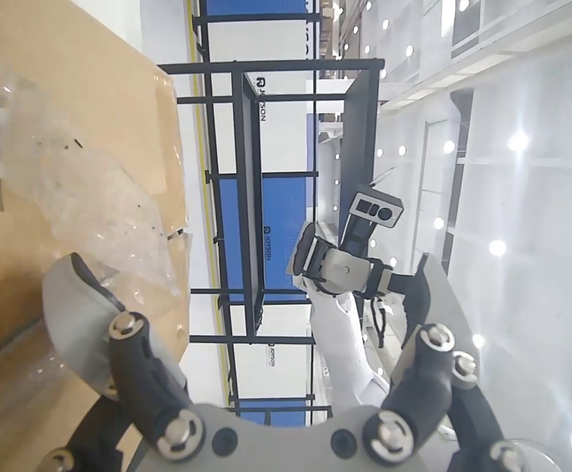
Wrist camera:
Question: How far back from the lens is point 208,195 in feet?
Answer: 9.8 feet

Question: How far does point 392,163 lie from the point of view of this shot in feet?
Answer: 17.6 feet

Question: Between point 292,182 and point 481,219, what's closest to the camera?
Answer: Point 292,182

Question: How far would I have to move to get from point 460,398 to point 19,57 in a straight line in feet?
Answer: 0.6 feet

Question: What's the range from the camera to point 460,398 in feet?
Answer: 0.2 feet

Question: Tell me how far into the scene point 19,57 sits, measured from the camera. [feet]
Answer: 0.3 feet

